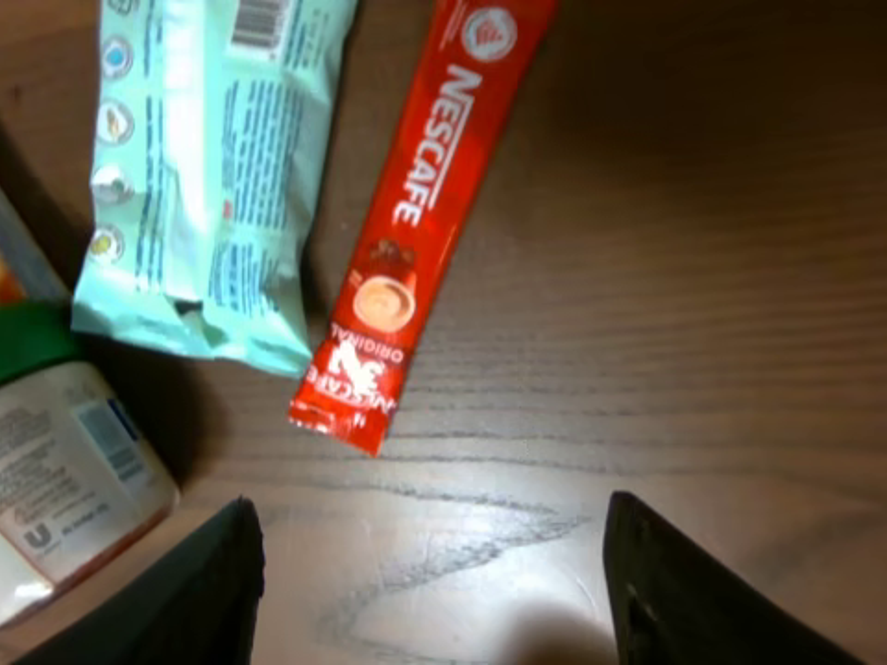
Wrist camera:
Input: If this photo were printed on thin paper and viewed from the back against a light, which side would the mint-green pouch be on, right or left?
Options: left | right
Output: right
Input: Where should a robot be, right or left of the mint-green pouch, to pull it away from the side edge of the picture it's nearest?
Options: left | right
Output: right
